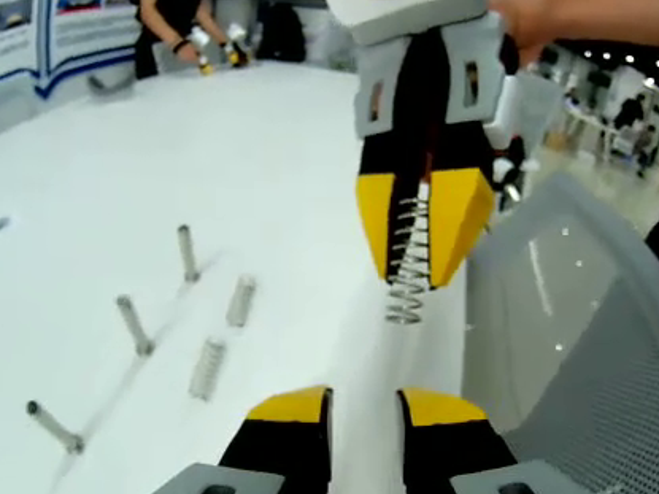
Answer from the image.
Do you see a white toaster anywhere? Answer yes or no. No
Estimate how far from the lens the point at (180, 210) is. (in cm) 39.6
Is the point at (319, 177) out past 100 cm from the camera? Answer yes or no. No
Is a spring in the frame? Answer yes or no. Yes
